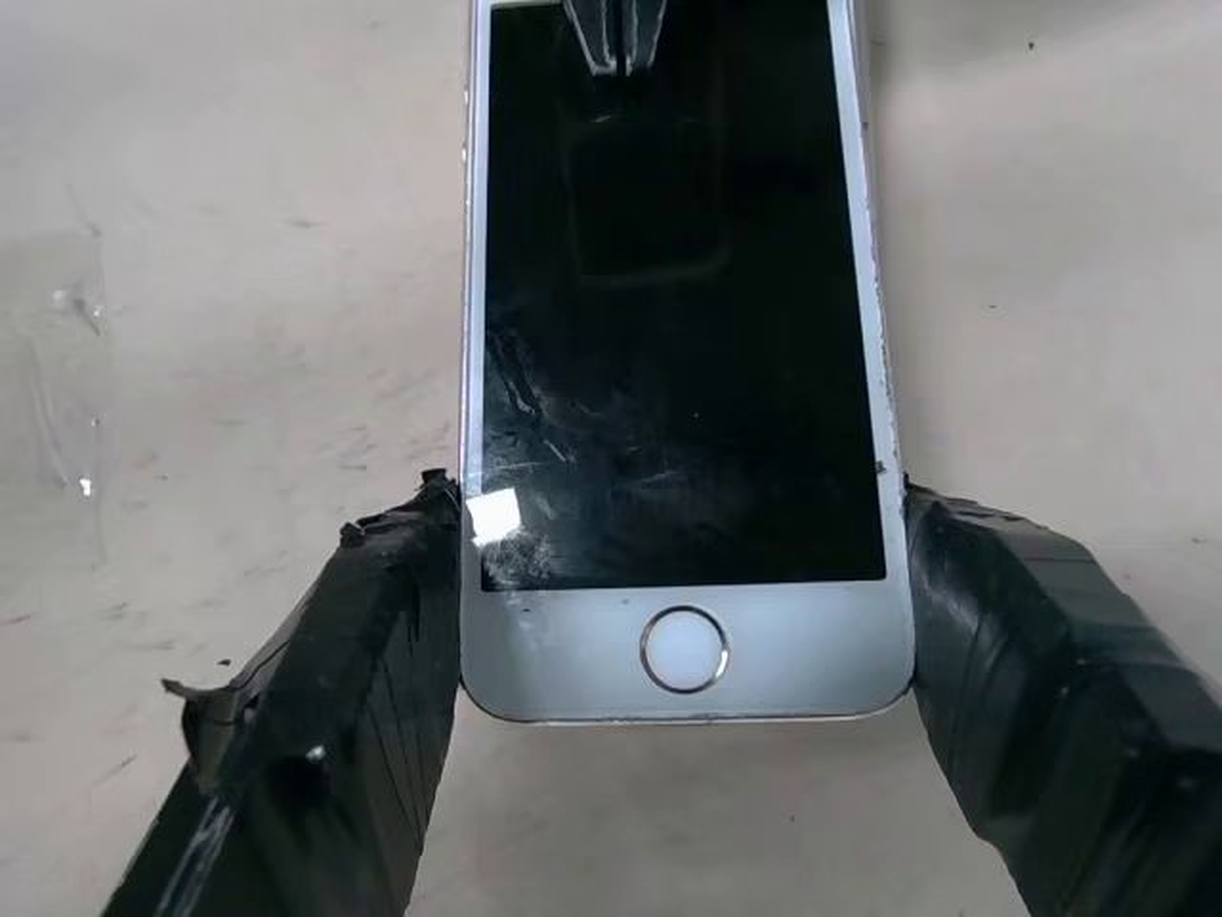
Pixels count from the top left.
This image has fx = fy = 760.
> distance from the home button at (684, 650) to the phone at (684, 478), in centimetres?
~2.1 centimetres.
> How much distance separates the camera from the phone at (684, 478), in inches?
~3.7 inches.
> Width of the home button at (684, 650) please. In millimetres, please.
~10 millimetres.
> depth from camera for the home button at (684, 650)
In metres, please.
~0.090 metres.
